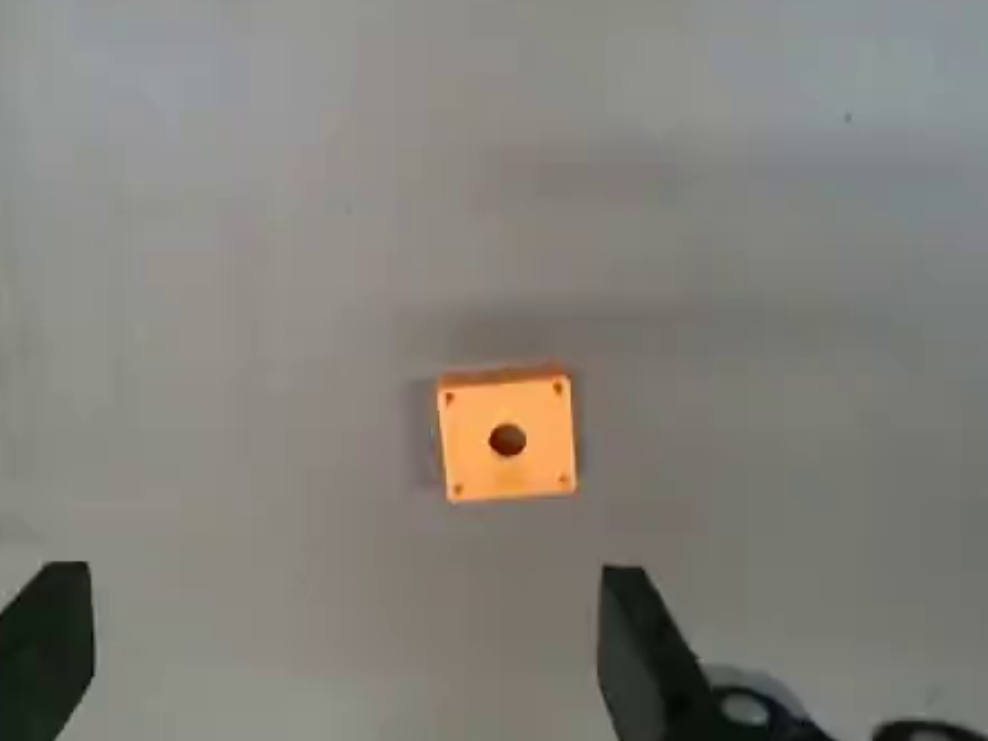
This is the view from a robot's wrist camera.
What's the z-distance of the orange button box at (507, 438) from the camera?
Answer: 51.8 centimeters
Is the orange button box at (507, 438) located on the left relative to the gripper in this image? (yes/no)
Answer: no
